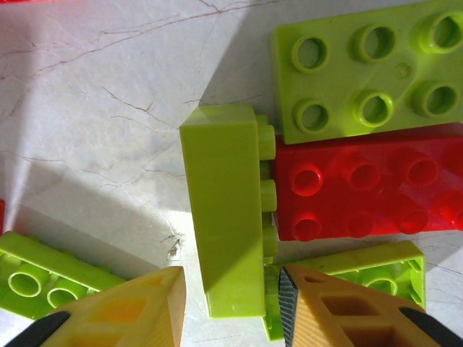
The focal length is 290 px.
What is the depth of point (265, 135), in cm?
7.3
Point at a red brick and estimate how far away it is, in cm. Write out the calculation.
Pixel: (362, 191)
Edges: (366, 137), (369, 235)
Span in the image = sqrt((369 - 366)**2 + (235 - 137)**2) = 98 px
Actual span ~ 3.0 cm
Depth = focal length * actual span / span in the image = 290 * 3.0 / 98 = 8.9 cm
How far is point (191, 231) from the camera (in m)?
0.117
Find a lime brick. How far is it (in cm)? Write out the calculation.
Pixel: (228, 210)
Edges: (191, 213), (275, 209)
Span in the image = sqrt((275 - 191)**2 + (213 - 209)**2) = 84 px
Actual span ~ 2.4 cm
Depth = focal length * actual span / span in the image = 290 * 2.4 / 84 = 8.3 cm
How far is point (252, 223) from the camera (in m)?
0.078
